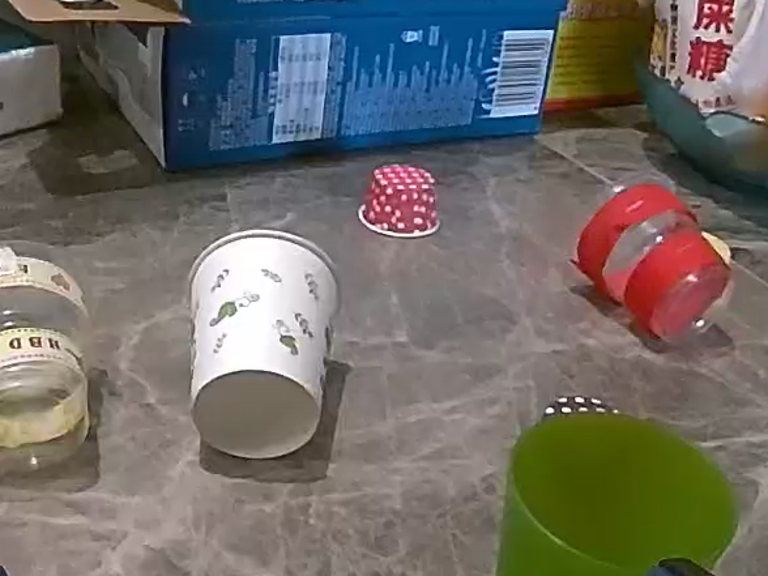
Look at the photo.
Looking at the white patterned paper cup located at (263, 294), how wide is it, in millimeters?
It measures about 54 millimeters.
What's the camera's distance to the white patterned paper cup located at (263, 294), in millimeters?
Close to 395 millimeters.
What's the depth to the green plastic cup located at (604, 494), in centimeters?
The green plastic cup located at (604, 494) sits about 30.8 centimeters away.
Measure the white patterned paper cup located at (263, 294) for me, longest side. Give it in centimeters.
Best guess, 9.7 centimeters.
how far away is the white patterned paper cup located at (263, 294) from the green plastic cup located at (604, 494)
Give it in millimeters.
That's roughly 161 millimeters.
